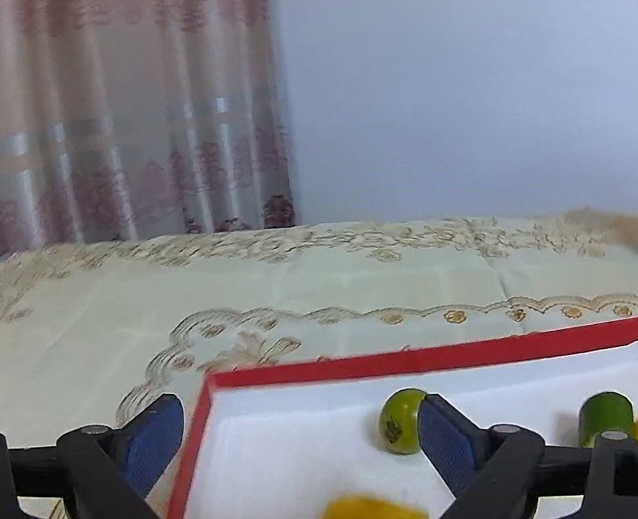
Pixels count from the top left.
Say the depth of the red tray at pixel (439, 357). It may not be in the frame, in which case answer not visible. Answer: ~294 mm
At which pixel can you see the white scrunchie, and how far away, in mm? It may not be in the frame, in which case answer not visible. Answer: not visible
